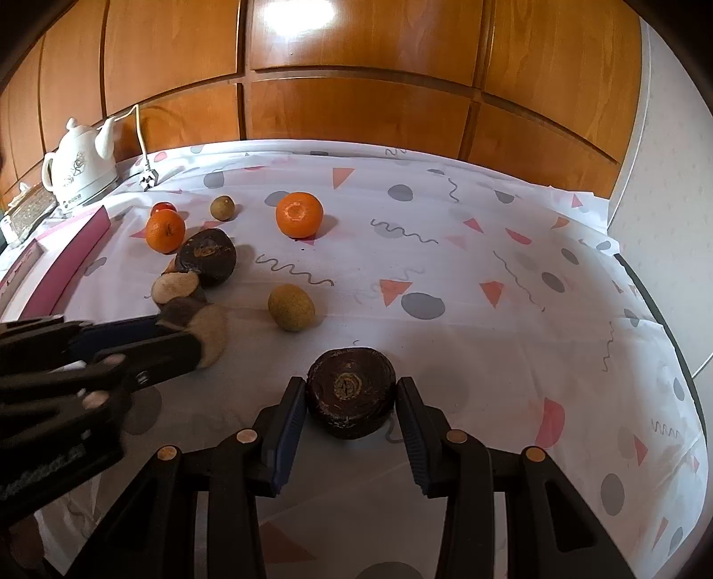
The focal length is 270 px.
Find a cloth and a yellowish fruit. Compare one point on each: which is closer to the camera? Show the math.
Cloth: at (489, 284), depth: about 20.6 cm
Yellowish fruit: at (290, 306), depth: about 14.9 cm
Depths: 14.9 < 20.6
Closer: yellowish fruit
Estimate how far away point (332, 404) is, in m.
0.11
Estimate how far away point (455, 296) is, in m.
0.19
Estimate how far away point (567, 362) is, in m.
0.15
